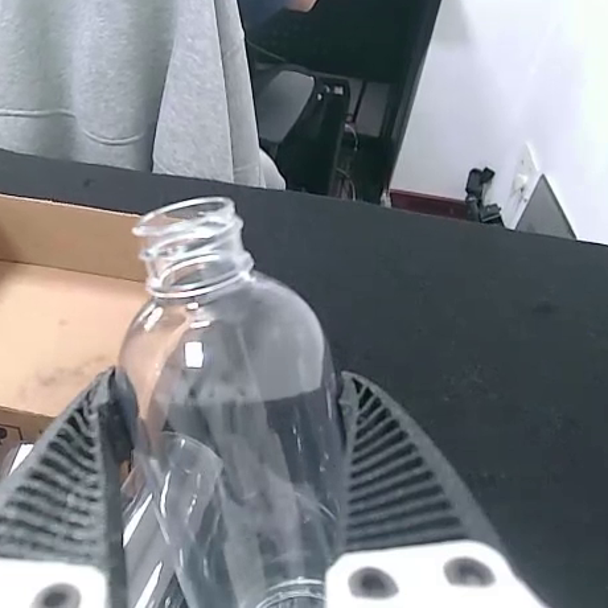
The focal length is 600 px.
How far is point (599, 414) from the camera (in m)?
0.335
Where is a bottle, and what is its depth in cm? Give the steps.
Position in the image: (228, 366)
Endpoints: (135, 424), (336, 389)
Size in pixels = √((336 − 135)² + (424 − 389)²) = 204 px
Physical size ≈ 4.0 cm
Distance = focal length × physical size ÷ size in pixels = 600 × 4.0 ÷ 204 = 11.8 cm
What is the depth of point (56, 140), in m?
0.701
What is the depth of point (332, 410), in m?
0.118
